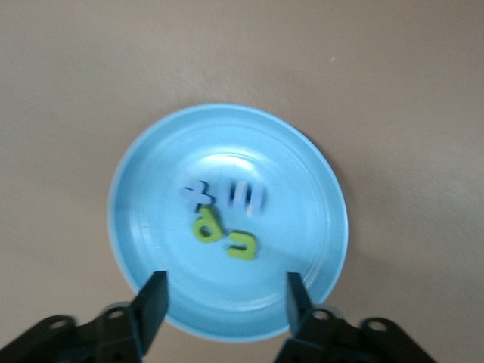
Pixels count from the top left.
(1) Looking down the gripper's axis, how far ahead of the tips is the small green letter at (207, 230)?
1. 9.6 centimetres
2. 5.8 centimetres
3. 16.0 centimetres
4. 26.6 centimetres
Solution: 1
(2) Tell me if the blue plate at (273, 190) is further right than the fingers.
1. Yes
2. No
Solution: 1
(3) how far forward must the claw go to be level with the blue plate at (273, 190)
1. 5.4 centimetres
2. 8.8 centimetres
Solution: 2
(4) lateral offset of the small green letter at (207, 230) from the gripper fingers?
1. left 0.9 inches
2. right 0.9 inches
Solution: 1
